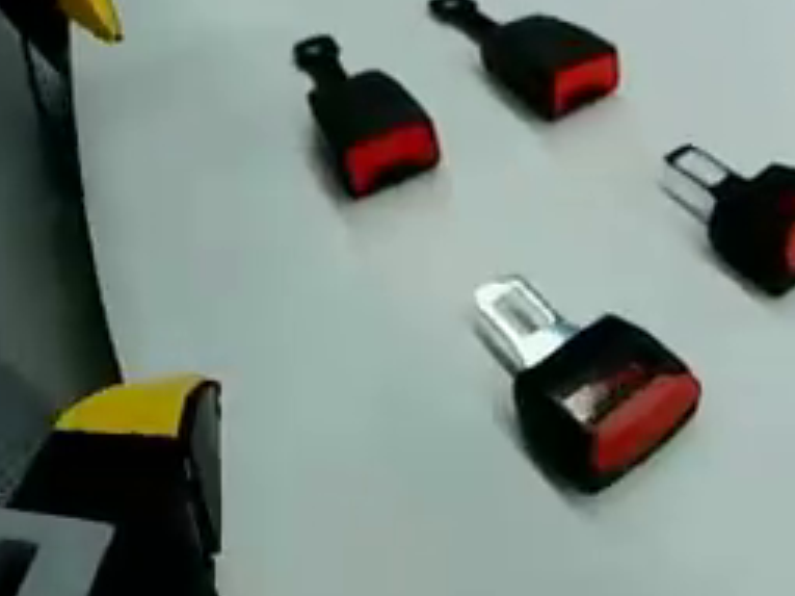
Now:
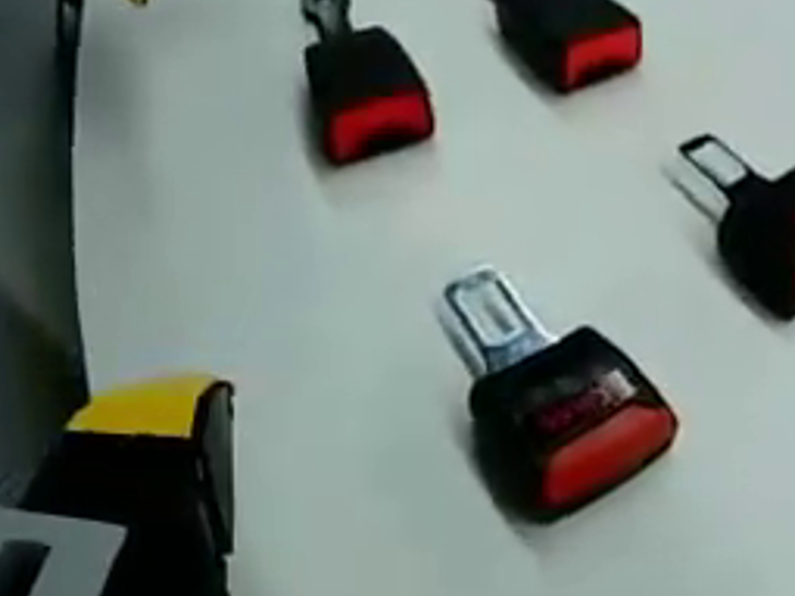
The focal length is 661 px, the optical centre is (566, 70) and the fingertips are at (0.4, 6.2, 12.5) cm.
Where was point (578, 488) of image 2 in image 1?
[622, 455]
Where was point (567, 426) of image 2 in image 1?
[606, 400]
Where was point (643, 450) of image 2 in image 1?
[676, 414]
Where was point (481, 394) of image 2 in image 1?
[524, 385]
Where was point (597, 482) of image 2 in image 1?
[638, 447]
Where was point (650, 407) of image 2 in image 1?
[676, 375]
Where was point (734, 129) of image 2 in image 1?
[710, 137]
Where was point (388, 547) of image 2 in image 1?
[455, 531]
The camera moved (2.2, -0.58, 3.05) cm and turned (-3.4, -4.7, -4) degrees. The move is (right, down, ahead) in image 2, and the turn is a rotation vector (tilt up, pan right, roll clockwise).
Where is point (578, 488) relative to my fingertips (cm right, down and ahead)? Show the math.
Same point in image 1: (622, 455)
Lens distortion: too large to triangulate
Depth by eye ≈ 16.2 cm
Right of the camera ≈ 0.3 cm
Down from the camera ≈ 12.0 cm
Offset = (right, down, depth) - fingertips = (0.3, 12.0, 16.2) - (0.4, 6.2, 12.5) = (-0.1, 5.8, 3.7) cm
Would closing now pinch that exact spot? no
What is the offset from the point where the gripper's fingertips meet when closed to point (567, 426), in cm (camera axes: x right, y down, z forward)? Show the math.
Same point in image 1: (606, 400)
Lens distortion: large, but it has little effect on this depth
Corrected for the turn = (606, 400) rotated by (3.4, 4.7, 4) degrees = (638, 358)
Shift in x = 638 - 567 = 71 px
Pixels from centre = 638 - 566 = 72 px
Depth = (focal length · move right - pixels from centre · move ahead) / shift = (661 · 2.2 - 72 · 3.05) / 71 = (1454.2 - 219.6) / 71 = 1234.6 / 71 = 17.4 cm
Right of the camera ≈ 0.0 cm
Down from the camera ≈ 10.5 cm
Offset = (right, down, depth) - fingertips = (0.0, 10.5, 17.4) - (0.4, 6.2, 12.5) = (-0.4, 4.3, 4.9) cm
Would closing now pinch that exact spot? no
